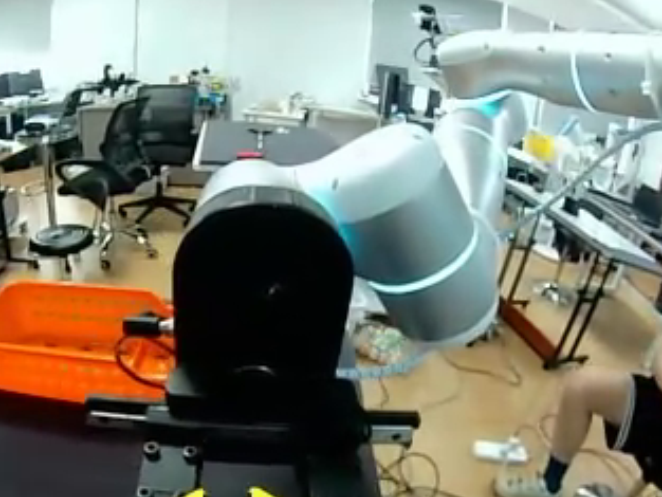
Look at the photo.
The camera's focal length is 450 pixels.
* **camera depth of the spot at pixel (591, 237):** 1.86m
* **nearest to cam (the spot at pixel (432, 449)|the spot at pixel (121, 130)):** The spot at pixel (432, 449)
* **sensor-to-spot at pixel (474, 7) distance:** 4.74m
* **depth order the spot at pixel (339, 47) vs the spot at pixel (612, 347) - farther:** The spot at pixel (339, 47)
* **viewer distance to the spot at pixel (582, 216):** 2.28m
